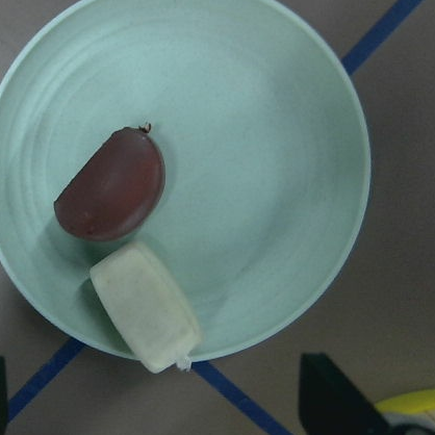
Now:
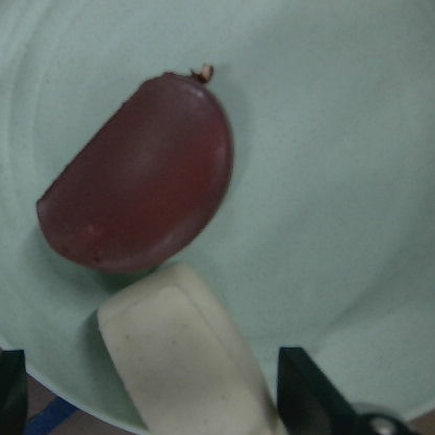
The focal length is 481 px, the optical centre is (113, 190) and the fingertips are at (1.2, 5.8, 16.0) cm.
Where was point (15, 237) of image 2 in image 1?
[33, 233]
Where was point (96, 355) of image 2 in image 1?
[87, 308]
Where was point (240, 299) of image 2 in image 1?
[177, 266]
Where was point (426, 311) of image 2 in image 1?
[286, 266]
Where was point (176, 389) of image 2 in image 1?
[138, 309]
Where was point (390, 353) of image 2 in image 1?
[269, 294]
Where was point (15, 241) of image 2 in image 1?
[34, 235]
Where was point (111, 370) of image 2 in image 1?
[98, 317]
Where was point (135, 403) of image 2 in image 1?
[114, 321]
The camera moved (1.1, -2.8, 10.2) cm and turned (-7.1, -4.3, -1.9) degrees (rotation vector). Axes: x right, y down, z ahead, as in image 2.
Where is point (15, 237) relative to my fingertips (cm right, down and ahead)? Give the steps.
In image 1: (33, 233)
Lens distortion: small
With the camera's turn undone = (33, 233) rotated by (7.1, 4.3, 1.9) degrees = (70, 171)
Parallax in y = 171 − 237 = -66 px
Pixels from centre = 171 − 190 = -19 px
Depth = (focal length × move down − pixels from centre × move ahead) / parallax = (481 × (-2.8) − (-19) × 10.2) / (-66) = (-1346.8 − (-193.8)) / (-66) = -1153 / (-66) = 17.5 cm
Right of the camera = (x − centre x) × depth / focal length = (15 − 113) × 17.5 / 481 = -3.6 cm
Down from the camera = (y − centre y) × depth / focal length = (237 − 190) × 17.5 / 481 = 1.7 cm
Offset = (right, down, depth) − fingertips = (-3.6, 1.7, 17.5) − (1.2, 5.8, 16.0) = (-4.8, -4.1, 1.5) cm
Between the fingers? no
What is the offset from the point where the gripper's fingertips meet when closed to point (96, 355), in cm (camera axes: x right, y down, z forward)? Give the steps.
In image 1: (87, 308)
Lens distortion: small
With the camera's turn undone = (87, 308) rotated by (7.1, 4.3, 1.9) degrees = (121, 246)
Parallax in y = 246 − 355 = -109 px
Pixels from centre = 246 − 190 = 56 px
Depth = (focal length × move down − pixels from centre × move ahead) / parallax = (481 × (-2.8) − 56 × 10.2) / (-109) = (-1346.8 − 571.2) / (-109) = -1918 / (-109) = 17.6 cm
Right of the camera = (x − centre x) × depth / focal length = (96 − 113) × 17.6 / 481 = -0.6 cm
Down from the camera = (y − centre y) × depth / focal length = (355 − 190) × 17.6 / 481 = 6.0 cm
Offset = (right, down, depth) − fingertips = (-0.6, 6.0, 17.6) − (1.2, 5.8, 16.0) = (-1.8, 0.2, 1.6) cm
Between the fingers? no
